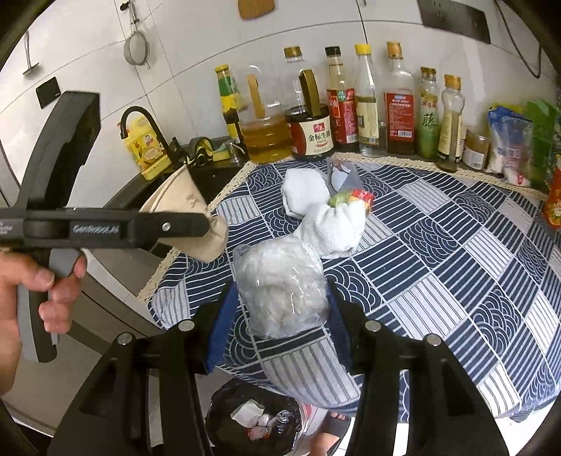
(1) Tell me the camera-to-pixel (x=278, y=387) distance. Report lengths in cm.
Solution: approx. 17.4 cm
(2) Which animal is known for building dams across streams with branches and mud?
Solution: The beaver is known for building dams with branches and mud.
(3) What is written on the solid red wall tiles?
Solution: The wall tiles are white rather than red, and no writing is apparent on them.
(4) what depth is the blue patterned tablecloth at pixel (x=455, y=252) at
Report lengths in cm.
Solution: approx. 21.2 cm
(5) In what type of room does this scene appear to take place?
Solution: Kitchen.
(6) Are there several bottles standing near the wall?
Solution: Yes, several bottles are standing in a row near the wall.
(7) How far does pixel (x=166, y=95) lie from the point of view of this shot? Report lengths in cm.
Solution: approx. 58.3 cm
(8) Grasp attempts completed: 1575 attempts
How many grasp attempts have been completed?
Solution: A total of 1575 grasp attempts have been completed.
